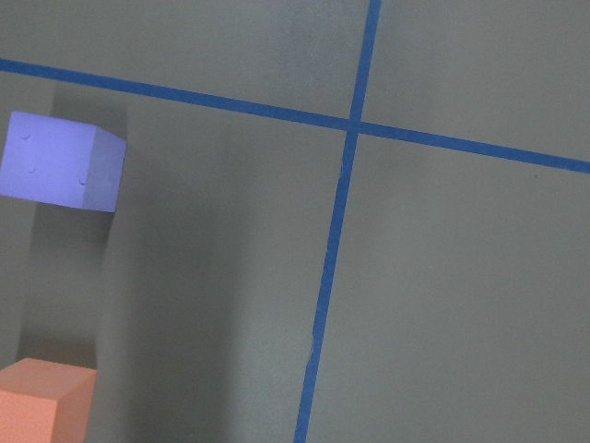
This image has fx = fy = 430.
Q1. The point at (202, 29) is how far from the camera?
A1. Somewhere near 0.364 m.

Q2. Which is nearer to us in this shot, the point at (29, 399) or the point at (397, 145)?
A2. The point at (29, 399), I think.

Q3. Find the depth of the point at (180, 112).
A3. 0.362 m from the camera.

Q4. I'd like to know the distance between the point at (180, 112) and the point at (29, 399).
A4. I'd say 0.243 m.

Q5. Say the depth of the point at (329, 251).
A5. Roughly 0.365 m.

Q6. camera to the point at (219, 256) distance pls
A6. 0.362 m.

